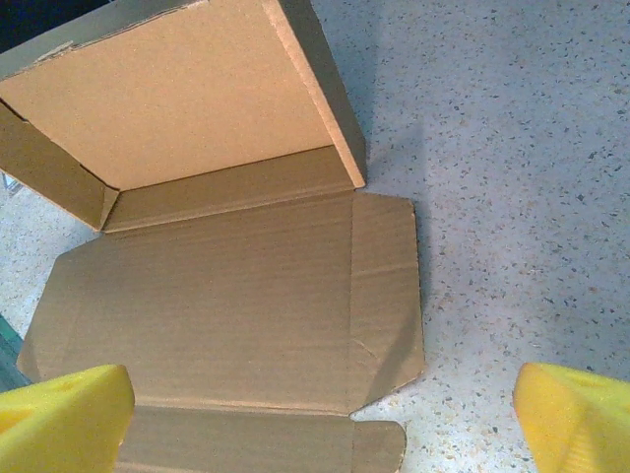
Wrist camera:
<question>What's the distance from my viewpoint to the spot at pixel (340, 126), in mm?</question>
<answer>244 mm</answer>
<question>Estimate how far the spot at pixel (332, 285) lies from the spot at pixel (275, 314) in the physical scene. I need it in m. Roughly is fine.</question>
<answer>0.05 m</answer>
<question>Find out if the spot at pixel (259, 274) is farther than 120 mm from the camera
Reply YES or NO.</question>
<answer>YES</answer>
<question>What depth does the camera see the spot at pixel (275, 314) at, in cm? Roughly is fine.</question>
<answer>27 cm</answer>
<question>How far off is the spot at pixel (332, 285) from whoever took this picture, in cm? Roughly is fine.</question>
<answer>27 cm</answer>
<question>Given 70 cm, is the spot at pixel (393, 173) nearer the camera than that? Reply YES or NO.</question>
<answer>YES</answer>
